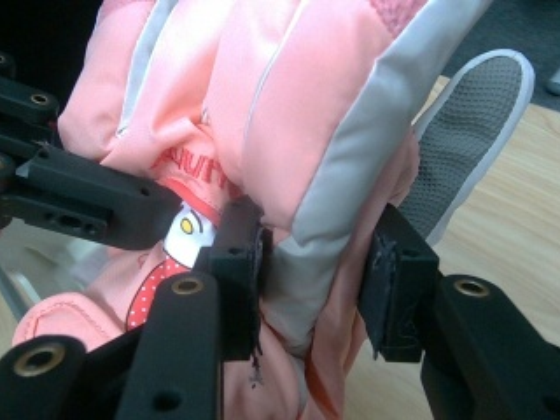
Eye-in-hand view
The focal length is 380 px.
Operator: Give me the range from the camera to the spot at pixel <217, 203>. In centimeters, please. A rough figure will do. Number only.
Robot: 10
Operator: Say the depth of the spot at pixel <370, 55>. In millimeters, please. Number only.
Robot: 68
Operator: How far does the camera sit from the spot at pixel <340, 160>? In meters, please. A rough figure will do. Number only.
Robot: 0.07
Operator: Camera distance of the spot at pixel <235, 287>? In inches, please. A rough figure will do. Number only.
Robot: 3
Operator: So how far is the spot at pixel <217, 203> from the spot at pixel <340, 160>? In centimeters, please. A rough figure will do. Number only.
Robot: 4
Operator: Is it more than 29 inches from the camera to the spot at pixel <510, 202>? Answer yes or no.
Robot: No.
